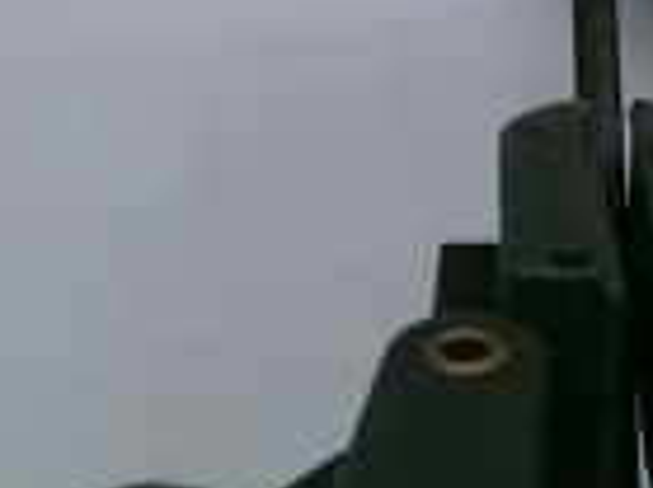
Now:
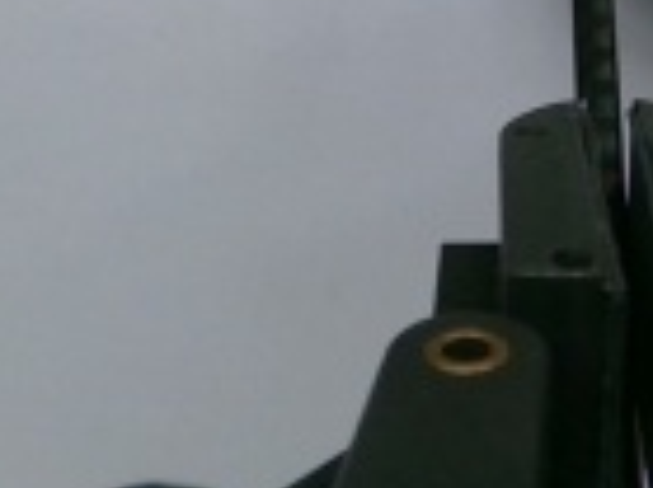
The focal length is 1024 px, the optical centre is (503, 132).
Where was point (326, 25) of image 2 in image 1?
out of view
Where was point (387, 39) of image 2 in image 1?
out of view
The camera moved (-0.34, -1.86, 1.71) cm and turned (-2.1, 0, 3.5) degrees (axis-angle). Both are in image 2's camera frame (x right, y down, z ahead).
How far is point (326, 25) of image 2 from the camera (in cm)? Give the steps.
In image 1: out of view, so can't triangulate
Depth by eye: about 22.9 cm
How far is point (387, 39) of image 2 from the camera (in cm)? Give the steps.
In image 1: out of view, so can't triangulate
Depth by eye: about 22.6 cm
